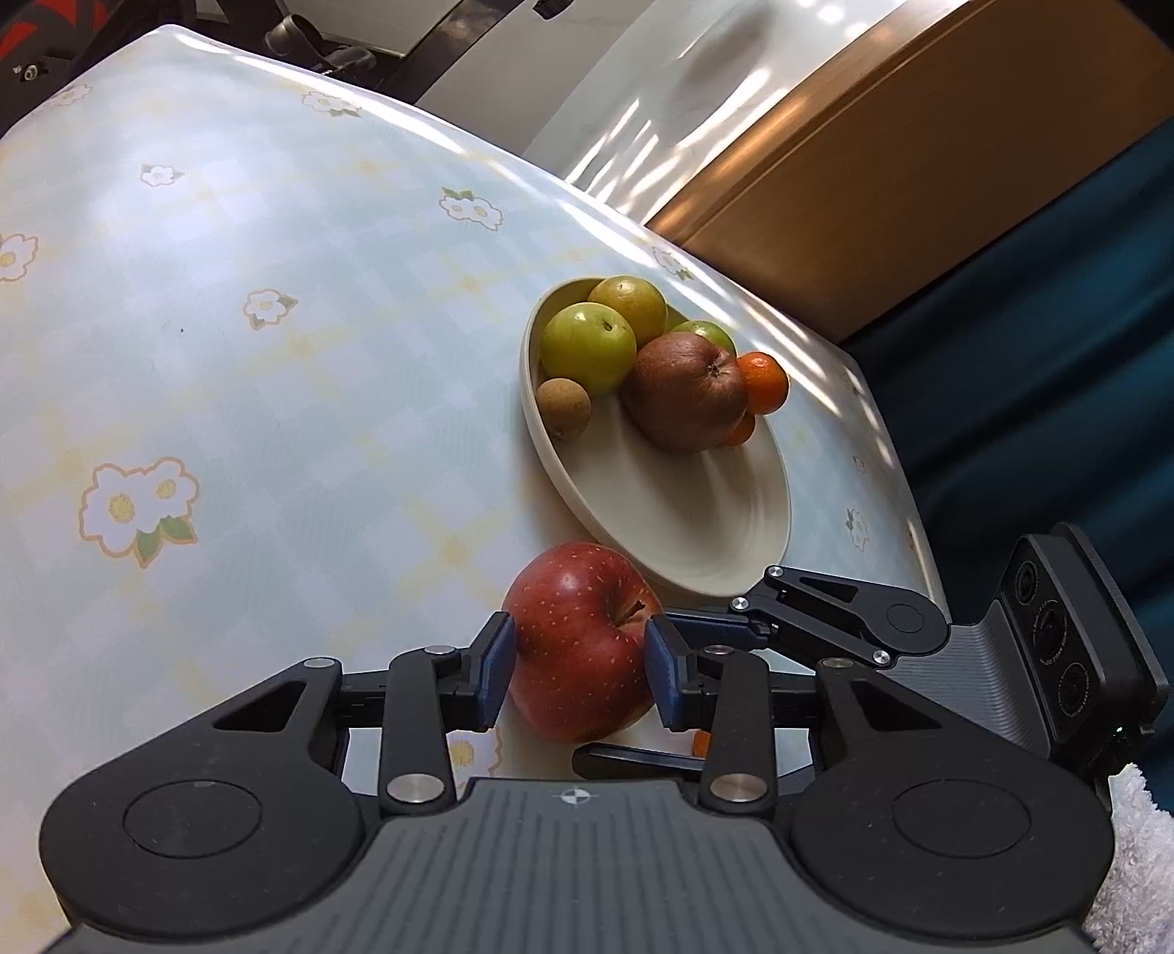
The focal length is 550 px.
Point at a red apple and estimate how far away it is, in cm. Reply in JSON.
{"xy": [584, 643], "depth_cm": 15.1}
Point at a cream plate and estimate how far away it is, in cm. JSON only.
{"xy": [705, 529], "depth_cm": 30.8}
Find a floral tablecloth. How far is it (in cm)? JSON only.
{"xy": [257, 412], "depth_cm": 18.2}
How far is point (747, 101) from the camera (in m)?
0.467
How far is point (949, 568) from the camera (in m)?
0.633
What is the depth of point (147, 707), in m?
0.120
